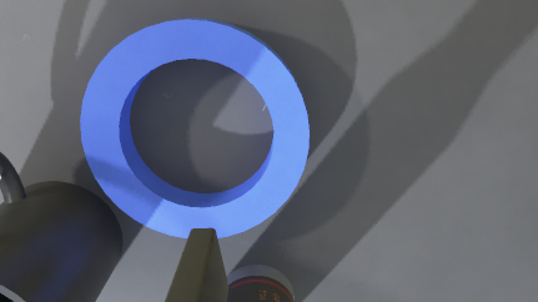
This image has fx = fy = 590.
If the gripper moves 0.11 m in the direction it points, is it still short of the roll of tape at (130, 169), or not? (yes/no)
yes
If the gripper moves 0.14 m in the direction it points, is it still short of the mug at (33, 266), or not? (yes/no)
no
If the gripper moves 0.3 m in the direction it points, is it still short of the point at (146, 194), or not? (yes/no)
no
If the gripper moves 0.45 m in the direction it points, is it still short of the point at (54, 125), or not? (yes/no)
no
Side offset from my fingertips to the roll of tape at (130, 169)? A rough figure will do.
5 in left
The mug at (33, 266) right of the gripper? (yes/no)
no
